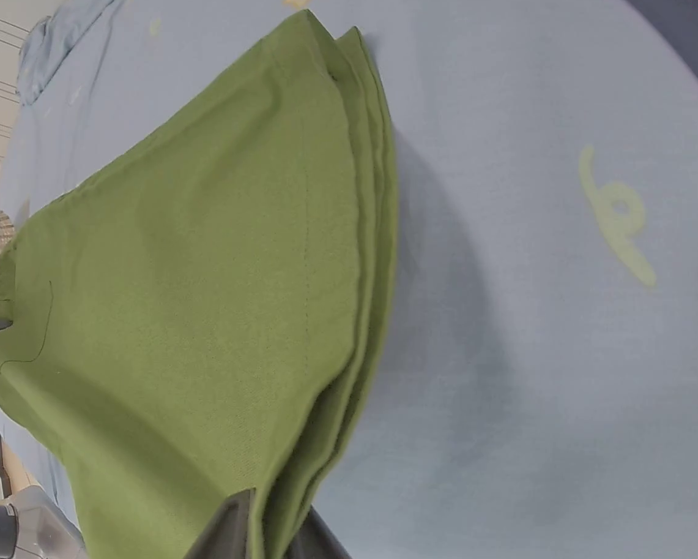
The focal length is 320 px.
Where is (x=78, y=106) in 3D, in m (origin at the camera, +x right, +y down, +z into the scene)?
(-0.376, -0.285, 0.338)

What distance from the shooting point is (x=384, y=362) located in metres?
0.123

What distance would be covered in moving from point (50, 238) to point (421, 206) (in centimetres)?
32.8

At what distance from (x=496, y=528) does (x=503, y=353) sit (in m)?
0.064

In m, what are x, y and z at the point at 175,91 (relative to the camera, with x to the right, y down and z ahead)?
(-0.132, -0.163, 0.221)

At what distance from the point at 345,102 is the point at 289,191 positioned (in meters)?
0.048

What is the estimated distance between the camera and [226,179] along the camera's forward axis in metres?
0.157

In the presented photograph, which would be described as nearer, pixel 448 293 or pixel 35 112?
pixel 448 293

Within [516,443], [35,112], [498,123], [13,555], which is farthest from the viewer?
[35,112]

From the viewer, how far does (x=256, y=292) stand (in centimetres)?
13.9

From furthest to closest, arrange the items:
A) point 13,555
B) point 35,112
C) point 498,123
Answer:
point 35,112
point 13,555
point 498,123

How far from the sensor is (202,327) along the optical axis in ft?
0.479

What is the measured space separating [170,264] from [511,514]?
19.9 cm

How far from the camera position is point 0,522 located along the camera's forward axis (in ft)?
0.551

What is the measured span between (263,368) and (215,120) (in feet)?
0.477

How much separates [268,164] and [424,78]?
0.084 meters

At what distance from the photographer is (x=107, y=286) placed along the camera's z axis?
18.2cm

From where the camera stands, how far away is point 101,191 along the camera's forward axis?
20.4 cm

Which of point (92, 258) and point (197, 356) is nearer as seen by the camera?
point (197, 356)

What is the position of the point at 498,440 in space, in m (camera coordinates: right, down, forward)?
(0.056, 0.054, 0.102)

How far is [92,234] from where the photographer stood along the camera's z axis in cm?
20.0

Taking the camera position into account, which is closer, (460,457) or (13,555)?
(460,457)

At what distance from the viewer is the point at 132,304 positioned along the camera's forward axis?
0.551 feet
